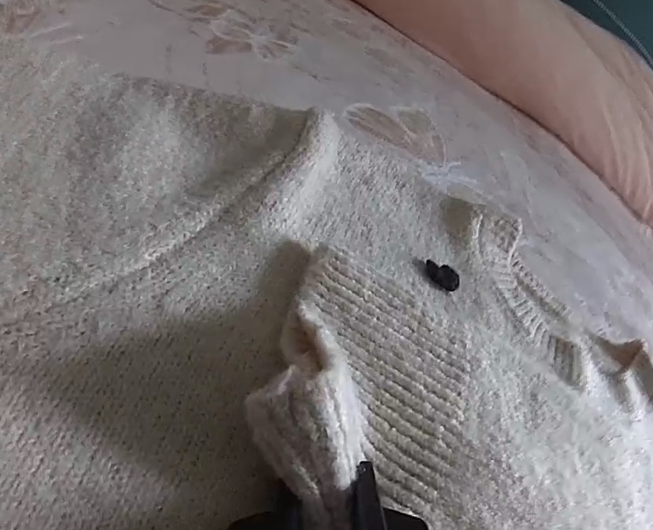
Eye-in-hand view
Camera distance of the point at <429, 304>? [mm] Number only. 182
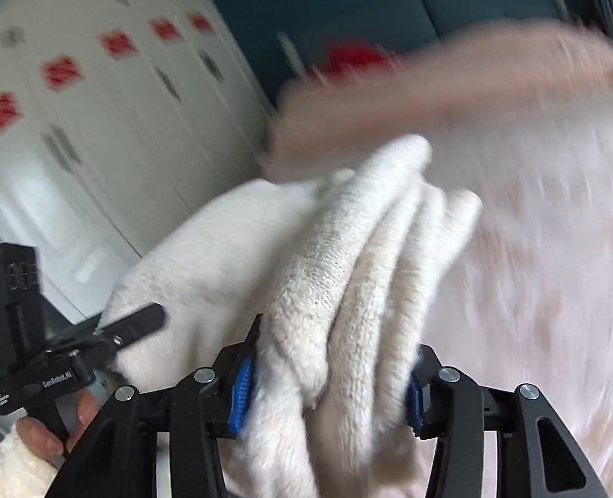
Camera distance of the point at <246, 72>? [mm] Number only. 1851
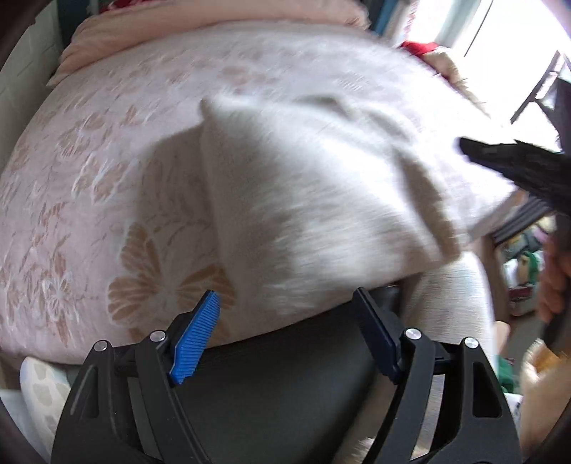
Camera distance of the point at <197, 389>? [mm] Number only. 154
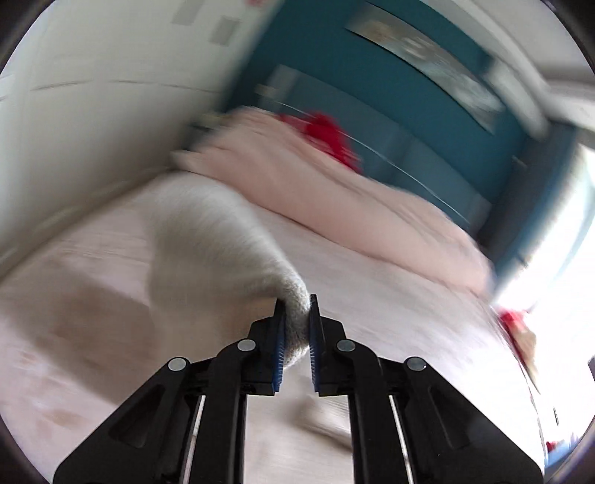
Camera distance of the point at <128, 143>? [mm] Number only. 866
